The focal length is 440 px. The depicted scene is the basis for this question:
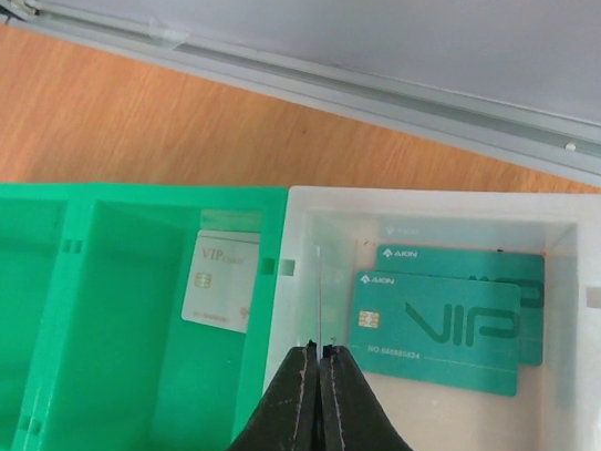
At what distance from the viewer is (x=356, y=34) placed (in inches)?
10.58

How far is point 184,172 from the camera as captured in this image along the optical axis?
31.4cm

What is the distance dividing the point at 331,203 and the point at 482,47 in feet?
0.432

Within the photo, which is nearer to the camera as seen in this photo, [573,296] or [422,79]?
[573,296]

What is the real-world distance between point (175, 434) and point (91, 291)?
107 mm

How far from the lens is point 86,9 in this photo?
17.06 inches

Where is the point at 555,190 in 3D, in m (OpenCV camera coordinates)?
(0.132, -0.018, 0.218)

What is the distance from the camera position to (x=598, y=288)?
138 millimetres

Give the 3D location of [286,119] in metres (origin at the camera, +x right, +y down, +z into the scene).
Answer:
(-0.009, -0.071, 0.290)

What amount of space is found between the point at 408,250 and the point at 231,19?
0.699 ft

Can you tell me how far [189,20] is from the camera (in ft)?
1.146

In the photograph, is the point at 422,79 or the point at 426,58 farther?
the point at 422,79

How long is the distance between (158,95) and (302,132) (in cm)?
13.2

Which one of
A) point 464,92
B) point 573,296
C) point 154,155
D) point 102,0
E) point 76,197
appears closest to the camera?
point 573,296

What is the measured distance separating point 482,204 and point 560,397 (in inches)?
3.15

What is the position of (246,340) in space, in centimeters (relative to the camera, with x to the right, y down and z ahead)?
(-2.2, 4.8, 18.2)

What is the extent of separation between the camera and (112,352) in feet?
0.807

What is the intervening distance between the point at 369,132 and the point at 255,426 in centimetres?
22.5

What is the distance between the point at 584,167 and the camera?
0.254 m

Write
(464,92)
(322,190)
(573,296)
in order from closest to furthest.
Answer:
(573,296) < (322,190) < (464,92)

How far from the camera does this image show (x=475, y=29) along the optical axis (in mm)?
216

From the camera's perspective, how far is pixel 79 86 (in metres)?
0.380
